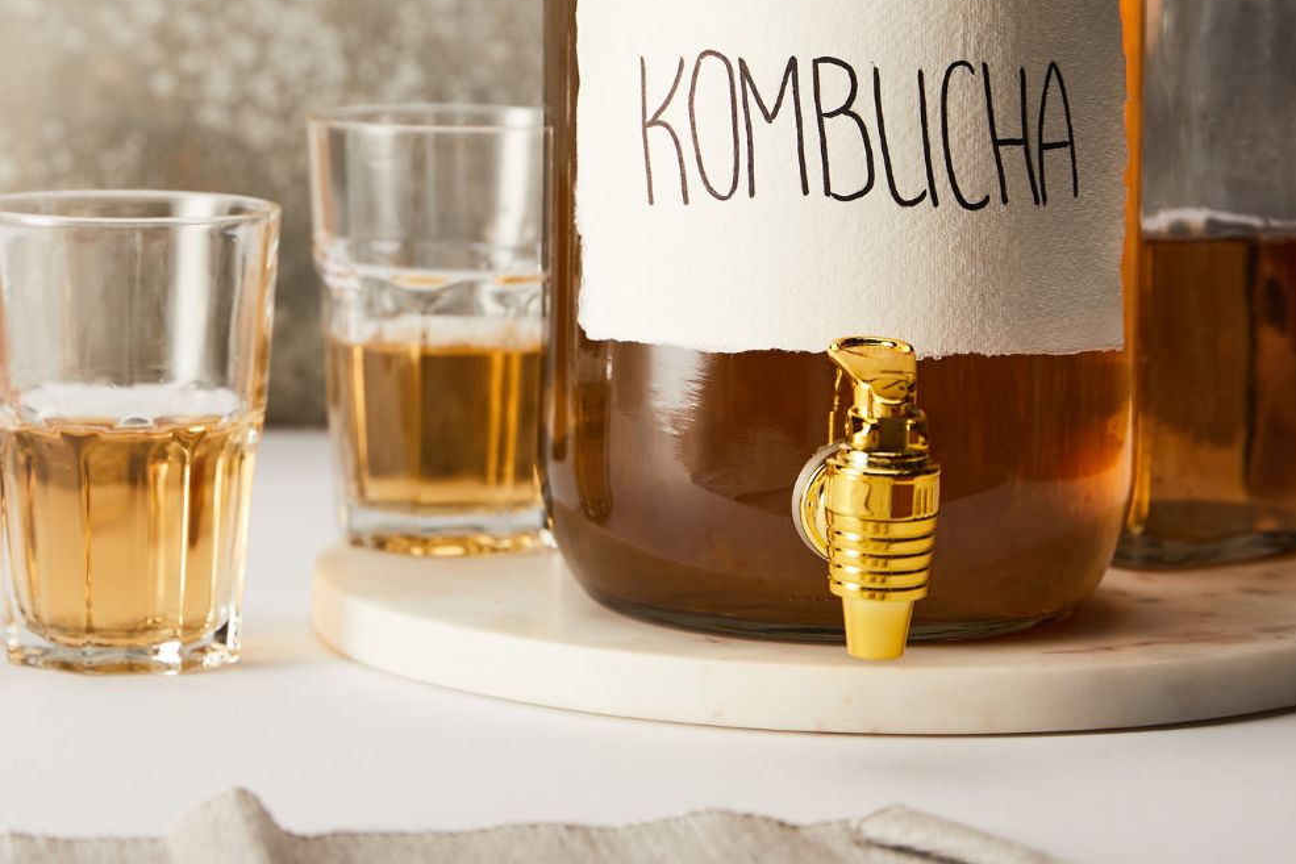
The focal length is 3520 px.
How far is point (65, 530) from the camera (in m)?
0.947
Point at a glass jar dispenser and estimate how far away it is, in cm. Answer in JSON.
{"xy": [845, 113], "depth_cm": 91.4}
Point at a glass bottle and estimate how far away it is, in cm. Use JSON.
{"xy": [1221, 45], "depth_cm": 107.1}
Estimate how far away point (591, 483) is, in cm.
95.4
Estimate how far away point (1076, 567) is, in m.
0.950
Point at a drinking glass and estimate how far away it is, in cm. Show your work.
Position in the image: (432, 320)
Endpoints: (421, 105), (444, 554)
Size in pixels = √((444 - 421)² + (554 - 105)²) = 450 px
True size ≈ 14.0 cm
Depth = focal length × true size / size in pixels = 3520 × 14.0 / 450 = 109.5 cm
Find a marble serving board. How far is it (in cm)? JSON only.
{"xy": [929, 689], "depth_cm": 90.7}
